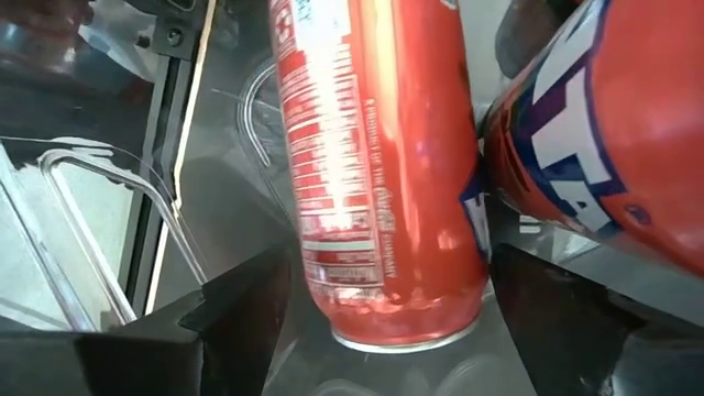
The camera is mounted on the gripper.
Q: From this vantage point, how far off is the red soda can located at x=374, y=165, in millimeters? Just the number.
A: 84
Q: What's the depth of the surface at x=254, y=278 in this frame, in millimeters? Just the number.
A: 80
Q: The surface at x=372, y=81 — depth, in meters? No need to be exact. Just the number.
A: 0.08
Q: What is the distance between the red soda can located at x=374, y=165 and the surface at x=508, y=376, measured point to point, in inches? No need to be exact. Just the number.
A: 5
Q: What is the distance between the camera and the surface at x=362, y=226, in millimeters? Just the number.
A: 86
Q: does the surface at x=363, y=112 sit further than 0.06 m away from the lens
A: yes
